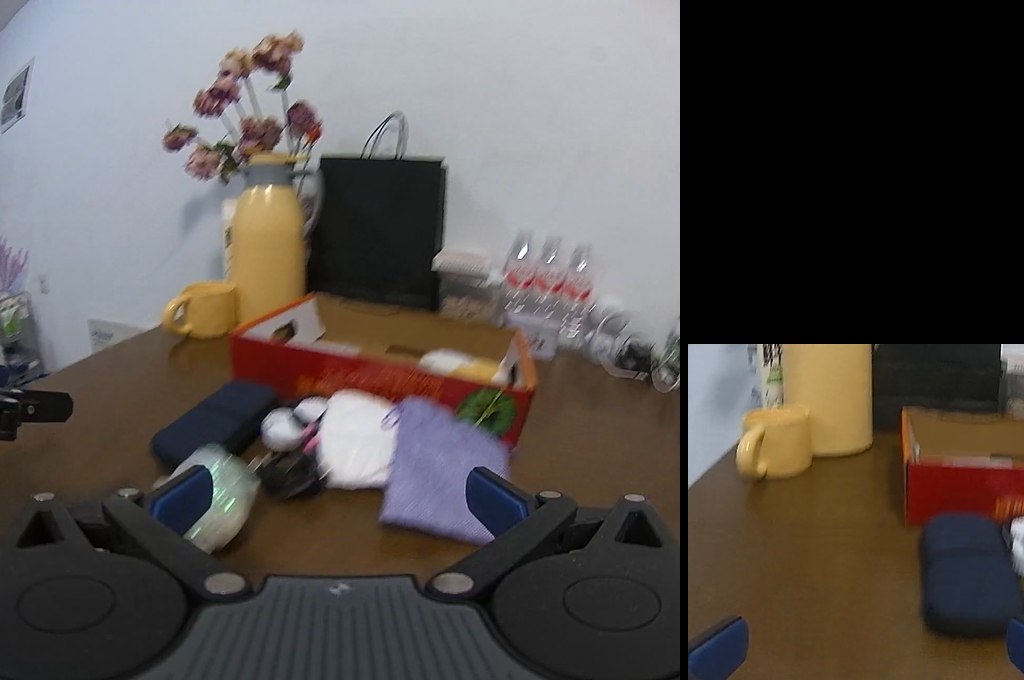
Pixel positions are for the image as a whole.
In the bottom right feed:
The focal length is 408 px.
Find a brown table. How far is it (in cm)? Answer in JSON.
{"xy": [799, 547], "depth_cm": 38.1}
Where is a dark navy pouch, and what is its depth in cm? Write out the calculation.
Pixel: (968, 575)
Opposite edges: (921, 577), (1017, 574)
Size in the image = sqrt((1017 - 921)**2 + (577 - 574)**2) = 96 px
Real size ~ 7.3 cm
Depth = focal length * real size / size in the image = 408 * 7.3 / 96 = 31.0 cm
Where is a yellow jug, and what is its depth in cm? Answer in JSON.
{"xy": [829, 362], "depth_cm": 54.7}
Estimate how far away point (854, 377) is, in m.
0.574
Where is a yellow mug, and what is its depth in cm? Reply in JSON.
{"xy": [775, 441], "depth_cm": 51.1}
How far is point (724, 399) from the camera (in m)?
0.831
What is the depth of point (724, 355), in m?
0.787
